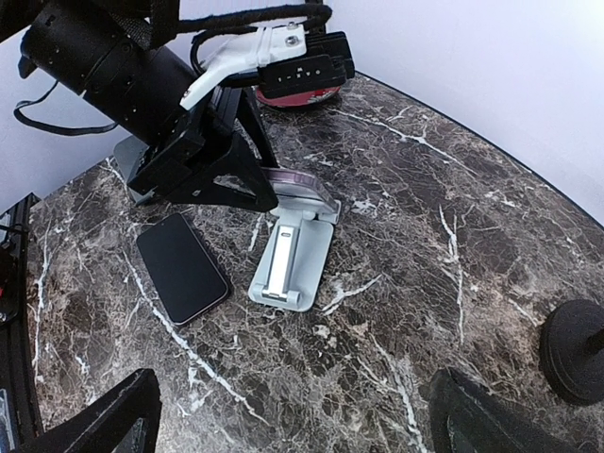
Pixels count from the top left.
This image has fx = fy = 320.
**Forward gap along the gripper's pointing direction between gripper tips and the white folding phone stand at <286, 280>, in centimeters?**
The white folding phone stand at <286, 280> is 18.1 cm ahead.

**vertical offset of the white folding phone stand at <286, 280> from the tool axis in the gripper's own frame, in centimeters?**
The gripper's vertical error to the white folding phone stand at <286, 280>, expressed in its own frame, is 8.3 cm down.

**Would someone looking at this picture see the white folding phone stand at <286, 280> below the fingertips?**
No.

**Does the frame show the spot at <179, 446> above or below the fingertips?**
In the frame, the spot at <179, 446> is below the fingertips.

